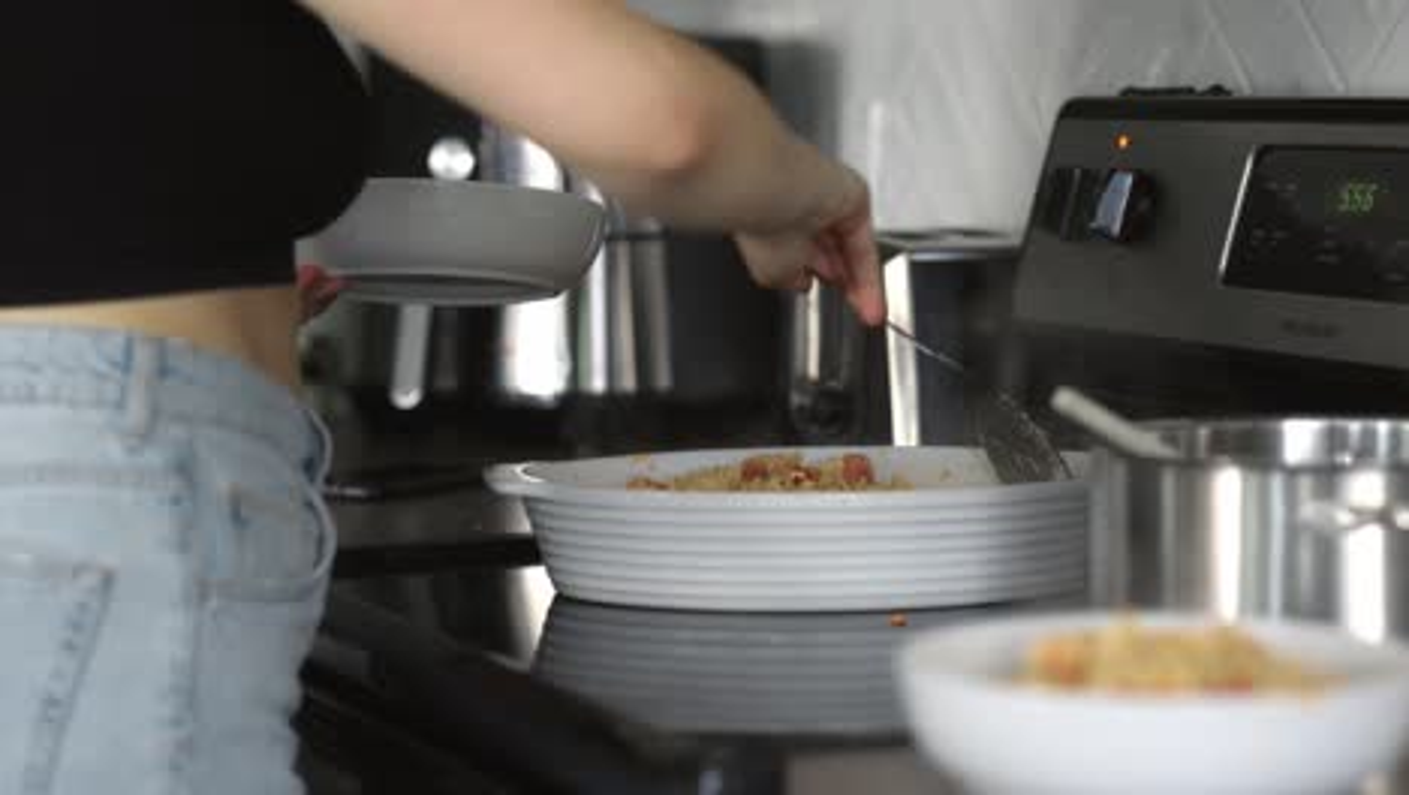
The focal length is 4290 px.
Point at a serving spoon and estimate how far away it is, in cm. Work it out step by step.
Location: (998, 423)
Endpoints: (892, 320), (1052, 480)
Size in the image = √((1052 − 892)² + (480 − 320)²) = 226 px
Physical size ≈ 14.0 cm
Distance = focal length × physical size / size in the image = 4290 × 14.0 / 226 = 265.8 cm
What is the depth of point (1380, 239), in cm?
271.0
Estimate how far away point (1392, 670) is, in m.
1.920
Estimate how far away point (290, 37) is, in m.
2.297
